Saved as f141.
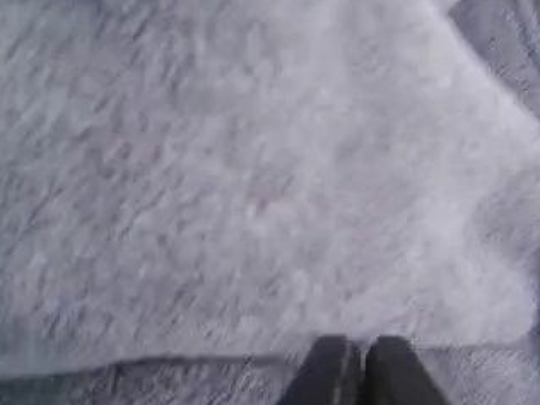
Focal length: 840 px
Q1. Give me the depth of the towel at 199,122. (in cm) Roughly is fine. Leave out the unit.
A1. 15

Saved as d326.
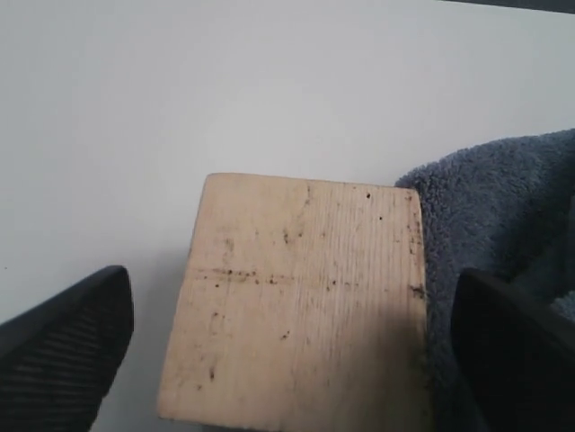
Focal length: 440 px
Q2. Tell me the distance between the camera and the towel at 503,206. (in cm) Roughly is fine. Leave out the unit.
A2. 18

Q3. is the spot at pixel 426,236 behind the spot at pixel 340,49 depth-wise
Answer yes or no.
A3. no

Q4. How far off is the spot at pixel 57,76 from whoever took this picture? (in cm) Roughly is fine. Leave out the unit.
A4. 27

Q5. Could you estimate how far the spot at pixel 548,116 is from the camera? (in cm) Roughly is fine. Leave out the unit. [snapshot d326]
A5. 26

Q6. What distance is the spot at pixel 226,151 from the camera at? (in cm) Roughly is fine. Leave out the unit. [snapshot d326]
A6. 25

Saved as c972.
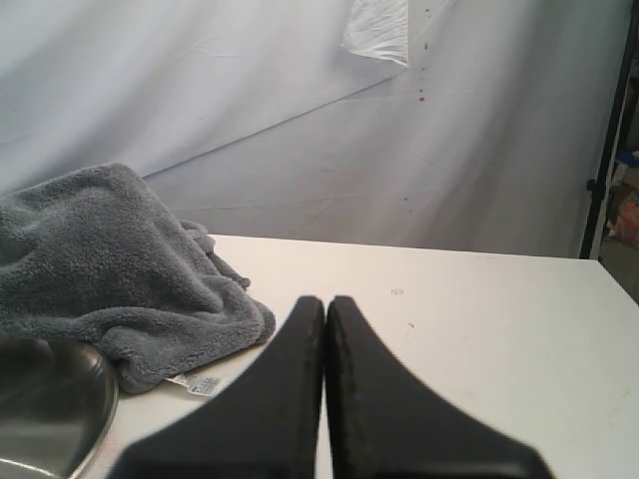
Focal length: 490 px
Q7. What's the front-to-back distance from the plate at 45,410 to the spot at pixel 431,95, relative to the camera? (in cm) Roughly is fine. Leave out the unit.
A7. 79

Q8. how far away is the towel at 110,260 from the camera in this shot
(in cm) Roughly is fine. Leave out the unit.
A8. 46

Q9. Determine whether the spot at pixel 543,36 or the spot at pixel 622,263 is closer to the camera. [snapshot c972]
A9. spot at pixel 543,36

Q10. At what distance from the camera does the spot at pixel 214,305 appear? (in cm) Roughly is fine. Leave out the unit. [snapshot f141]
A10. 17

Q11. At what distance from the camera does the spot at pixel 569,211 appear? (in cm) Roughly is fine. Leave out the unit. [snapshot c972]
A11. 125

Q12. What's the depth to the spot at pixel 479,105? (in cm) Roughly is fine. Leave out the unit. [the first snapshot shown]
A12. 19

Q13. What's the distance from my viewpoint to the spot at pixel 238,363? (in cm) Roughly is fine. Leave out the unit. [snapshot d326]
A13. 11

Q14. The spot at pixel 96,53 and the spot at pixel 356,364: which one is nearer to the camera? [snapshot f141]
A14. spot at pixel 356,364

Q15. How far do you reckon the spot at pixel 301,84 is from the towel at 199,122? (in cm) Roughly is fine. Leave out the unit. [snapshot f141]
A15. 2

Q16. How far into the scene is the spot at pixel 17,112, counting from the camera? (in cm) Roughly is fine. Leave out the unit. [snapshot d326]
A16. 25

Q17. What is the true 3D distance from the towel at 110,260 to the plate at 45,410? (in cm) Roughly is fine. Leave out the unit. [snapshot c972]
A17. 14

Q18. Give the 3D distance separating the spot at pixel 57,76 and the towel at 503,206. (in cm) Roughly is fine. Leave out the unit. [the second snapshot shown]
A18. 25

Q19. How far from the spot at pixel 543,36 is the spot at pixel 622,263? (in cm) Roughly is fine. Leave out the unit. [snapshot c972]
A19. 161

